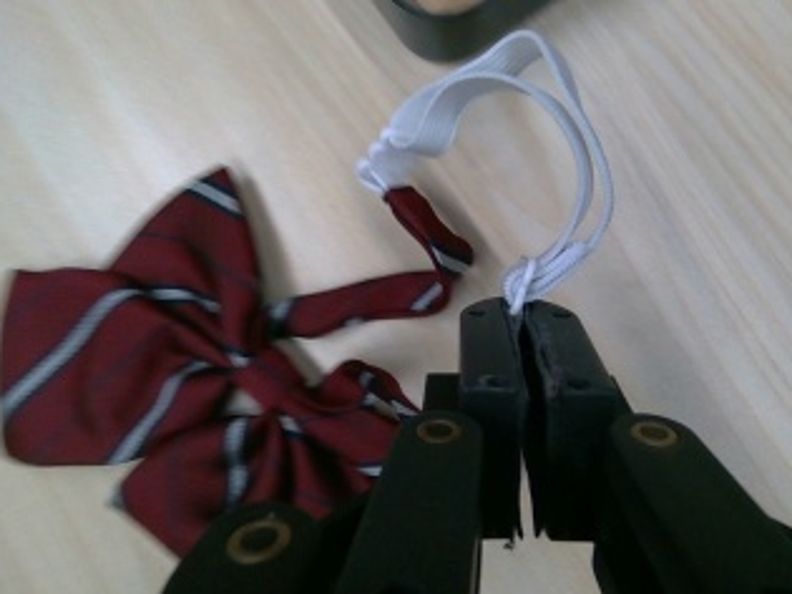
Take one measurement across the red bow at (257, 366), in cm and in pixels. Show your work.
Actual span ≈ 12.6 cm
Endpoints: (1, 340), (396, 381)
Apparent span = √((396 − 1)² + (381 − 340)²) = 397 px
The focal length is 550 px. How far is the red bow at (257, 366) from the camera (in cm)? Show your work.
Distance from the camera = focal length × actual span / apparent span = 550 × 12.6 / 397 = 17.5 cm
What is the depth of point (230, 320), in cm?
16.6
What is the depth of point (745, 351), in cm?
17.6
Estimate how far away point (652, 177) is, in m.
0.178
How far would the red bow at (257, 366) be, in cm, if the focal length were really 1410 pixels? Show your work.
Distance from the camera = focal length × actual span / apparent span = 1410 × 12.6 / 397 = 44.8 cm
